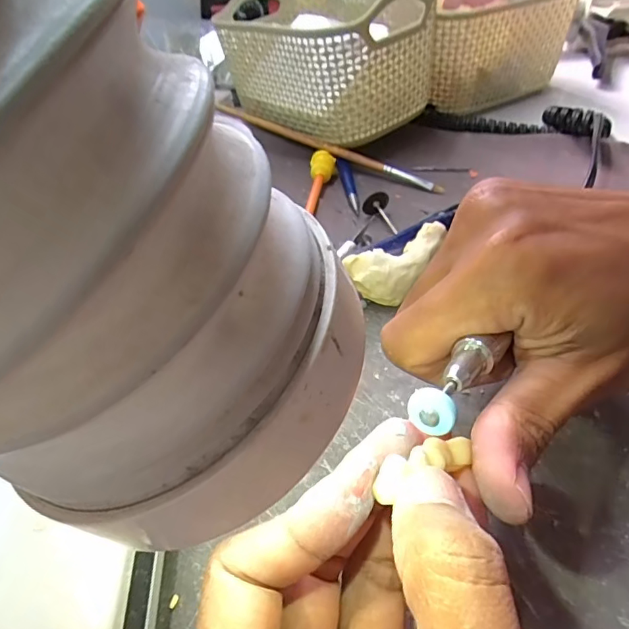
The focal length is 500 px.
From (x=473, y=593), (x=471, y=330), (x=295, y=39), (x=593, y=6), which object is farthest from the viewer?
(x=593, y=6)

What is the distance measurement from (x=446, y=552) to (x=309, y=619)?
0.052 meters

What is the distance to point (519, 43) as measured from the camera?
40.4cm

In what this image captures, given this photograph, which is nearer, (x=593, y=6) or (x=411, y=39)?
(x=411, y=39)

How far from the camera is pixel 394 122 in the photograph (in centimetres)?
36.9

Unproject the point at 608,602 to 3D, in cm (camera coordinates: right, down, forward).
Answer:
(8.9, 8.8, 15.1)

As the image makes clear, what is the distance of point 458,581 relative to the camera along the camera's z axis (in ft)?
0.292

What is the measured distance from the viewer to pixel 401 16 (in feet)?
1.278

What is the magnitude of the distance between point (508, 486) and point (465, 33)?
36.2 cm

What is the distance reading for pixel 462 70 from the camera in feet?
1.292

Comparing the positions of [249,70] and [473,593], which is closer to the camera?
[473,593]

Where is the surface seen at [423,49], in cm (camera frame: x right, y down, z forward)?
(7.7, -18.6, 35.0)

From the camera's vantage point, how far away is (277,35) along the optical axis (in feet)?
1.105

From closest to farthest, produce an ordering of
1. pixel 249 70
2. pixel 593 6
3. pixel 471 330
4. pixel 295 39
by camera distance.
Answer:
pixel 471 330 → pixel 295 39 → pixel 249 70 → pixel 593 6

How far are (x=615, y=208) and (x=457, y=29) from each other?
275 mm

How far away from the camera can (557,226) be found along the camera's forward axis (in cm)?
14.8

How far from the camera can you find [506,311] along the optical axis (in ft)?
0.470

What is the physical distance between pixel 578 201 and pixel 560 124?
250 millimetres

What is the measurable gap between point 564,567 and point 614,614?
0.66 inches

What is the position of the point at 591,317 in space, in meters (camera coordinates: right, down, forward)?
(0.079, 0.001, 0.141)

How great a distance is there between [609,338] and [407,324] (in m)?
0.058

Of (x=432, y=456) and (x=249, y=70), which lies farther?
(x=249, y=70)

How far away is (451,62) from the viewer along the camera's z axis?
1.282 ft
